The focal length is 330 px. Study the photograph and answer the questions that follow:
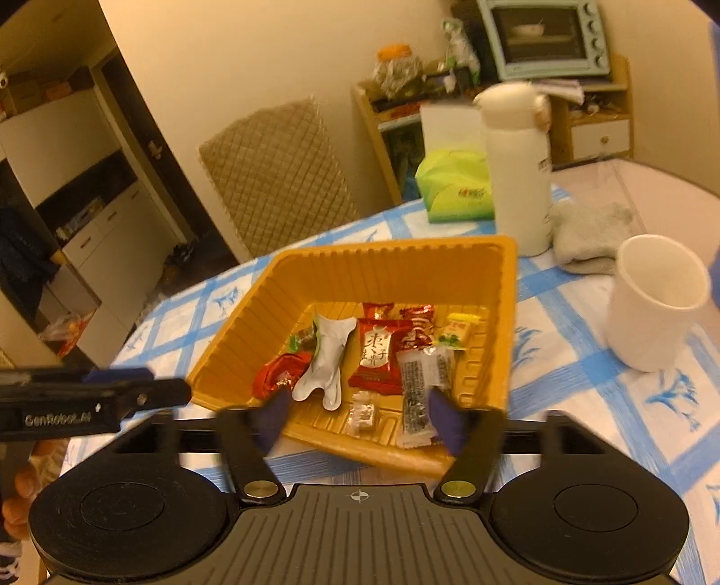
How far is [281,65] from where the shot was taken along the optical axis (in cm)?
93.5

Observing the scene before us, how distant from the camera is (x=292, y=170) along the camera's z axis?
1016mm

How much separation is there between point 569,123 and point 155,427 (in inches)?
44.64

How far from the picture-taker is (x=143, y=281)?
2.299 metres

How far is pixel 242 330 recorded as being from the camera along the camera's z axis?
338 mm

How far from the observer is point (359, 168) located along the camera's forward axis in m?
1.231

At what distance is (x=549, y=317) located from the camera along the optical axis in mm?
280

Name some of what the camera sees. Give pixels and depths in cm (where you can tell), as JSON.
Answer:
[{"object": "grey cloth", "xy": [590, 234], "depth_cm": 29.7}, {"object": "white cup", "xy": [657, 306]}, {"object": "small clear candy", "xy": [362, 414]}, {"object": "orange plastic tray", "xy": [392, 266], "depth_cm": 33.8}, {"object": "white wrapper", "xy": [329, 360], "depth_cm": 30.8}]

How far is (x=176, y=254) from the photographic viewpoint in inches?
107.44

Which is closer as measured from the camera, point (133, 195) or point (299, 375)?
point (299, 375)

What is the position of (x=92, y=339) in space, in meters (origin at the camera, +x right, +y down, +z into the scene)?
(-1.753, 0.184, 1.675)

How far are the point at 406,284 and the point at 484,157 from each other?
0.200 m

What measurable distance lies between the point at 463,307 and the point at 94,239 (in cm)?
255.0

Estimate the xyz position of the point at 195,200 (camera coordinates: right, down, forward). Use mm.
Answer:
(-1577, -1061, 2808)

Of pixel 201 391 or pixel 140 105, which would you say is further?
pixel 140 105

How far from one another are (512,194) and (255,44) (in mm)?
1129

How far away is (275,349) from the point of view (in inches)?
14.48

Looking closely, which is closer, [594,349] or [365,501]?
[365,501]
